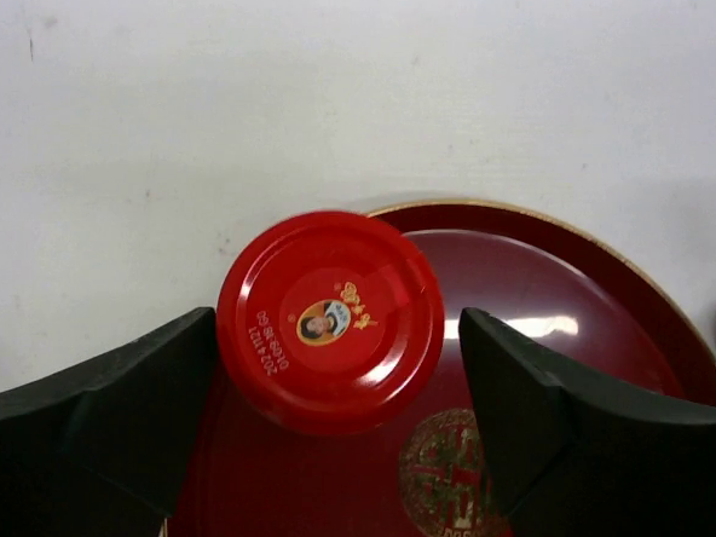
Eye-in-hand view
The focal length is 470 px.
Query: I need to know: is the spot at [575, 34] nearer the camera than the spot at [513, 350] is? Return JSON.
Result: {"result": false}
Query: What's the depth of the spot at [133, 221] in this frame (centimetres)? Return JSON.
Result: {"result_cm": 28.0}
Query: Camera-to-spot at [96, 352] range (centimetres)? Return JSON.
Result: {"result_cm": 26.2}
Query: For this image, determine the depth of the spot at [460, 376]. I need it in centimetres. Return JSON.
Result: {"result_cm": 26.7}
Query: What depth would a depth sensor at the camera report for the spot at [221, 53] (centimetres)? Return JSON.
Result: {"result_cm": 31.2}
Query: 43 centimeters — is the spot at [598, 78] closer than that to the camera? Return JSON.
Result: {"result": true}
